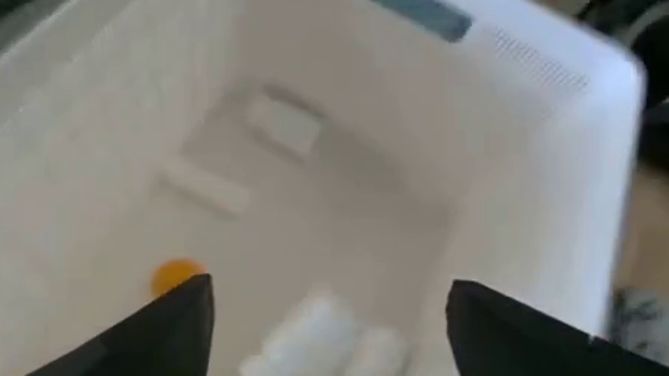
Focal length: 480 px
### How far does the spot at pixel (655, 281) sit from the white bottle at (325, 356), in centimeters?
roughly 37.9 cm

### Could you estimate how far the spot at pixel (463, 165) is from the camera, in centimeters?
About 45.0 cm from the camera.

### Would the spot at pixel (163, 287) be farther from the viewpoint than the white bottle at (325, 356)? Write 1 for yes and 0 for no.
0

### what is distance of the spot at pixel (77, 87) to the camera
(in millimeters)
That's 256 mm.

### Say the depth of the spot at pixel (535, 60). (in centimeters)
Approximately 35.3 cm.

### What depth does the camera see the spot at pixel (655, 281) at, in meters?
Somewhere near 0.534 m.

